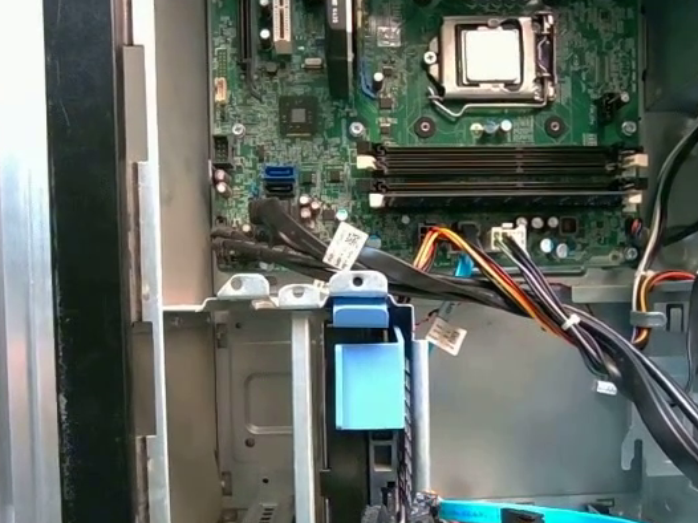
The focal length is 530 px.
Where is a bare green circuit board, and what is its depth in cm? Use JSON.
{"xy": [596, 28], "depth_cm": 29.9}
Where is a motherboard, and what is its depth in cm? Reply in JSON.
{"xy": [393, 117], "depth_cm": 29.6}
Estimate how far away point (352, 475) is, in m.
0.164
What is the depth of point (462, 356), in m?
0.321
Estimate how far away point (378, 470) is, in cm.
16.4
